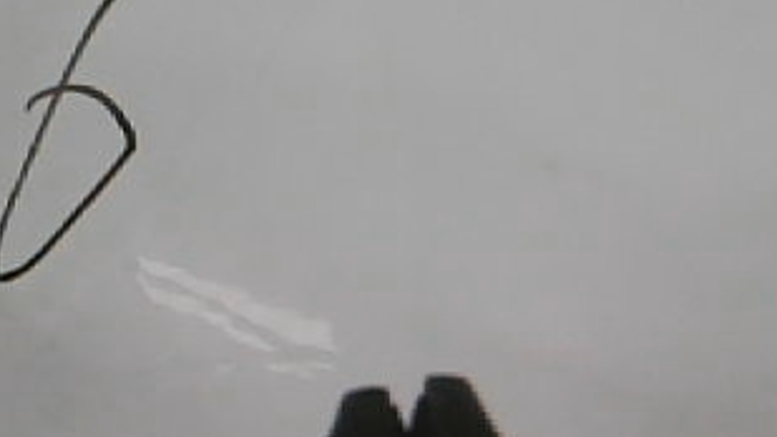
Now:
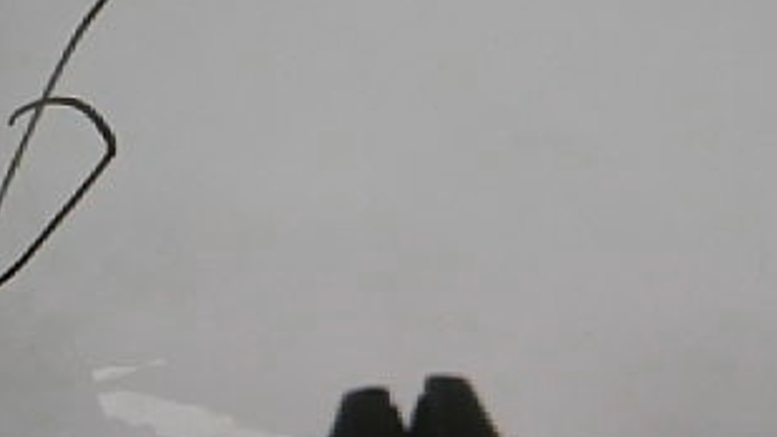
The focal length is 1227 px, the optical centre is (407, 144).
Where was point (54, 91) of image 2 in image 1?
[71, 78]
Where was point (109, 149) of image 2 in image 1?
[129, 143]
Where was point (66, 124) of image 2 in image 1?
[85, 113]
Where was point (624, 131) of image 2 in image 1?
[654, 164]
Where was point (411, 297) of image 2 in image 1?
[433, 319]
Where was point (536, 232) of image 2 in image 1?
[561, 262]
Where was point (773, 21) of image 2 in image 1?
out of view
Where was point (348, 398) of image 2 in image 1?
on the gripper
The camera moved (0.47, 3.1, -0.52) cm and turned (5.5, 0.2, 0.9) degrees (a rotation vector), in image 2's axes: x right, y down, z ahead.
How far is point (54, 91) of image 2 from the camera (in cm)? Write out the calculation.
Same point in image 1: (71, 78)
Lens distortion: small
Without the rotation = (71, 78) rotated by (-5.5, -0.2, -0.9) degrees = (66, 201)
Shift in y = 201 - 91 = 110 px
Pixels from centre = 201 - 144 = 57 px
Depth = (focal length * move down - pixels from centre * move ahead) / shift = (1227 * 3.1 - 57 * (-0.52)) / 110 = (3803.7 - (-29.64)) / 110 = 3833.34 / 110 = 34.8 cm
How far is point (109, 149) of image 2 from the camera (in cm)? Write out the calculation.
Same point in image 1: (129, 143)
Lens distortion: small
Without the rotation = (129, 143) rotated by (-5.5, -0.2, -0.9) degrees = (124, 266)
Shift in y = 266 - 149 = 117 px
Pixels from centre = 266 - 144 = 122 px
Depth = (focal length * move down - pixels from centre * move ahead) / shift = (1227 * 3.1 - 122 * (-0.52)) / 117 = (3803.7 - (-63.44)) / 117 = 3867.14 / 117 = 33.1 cm
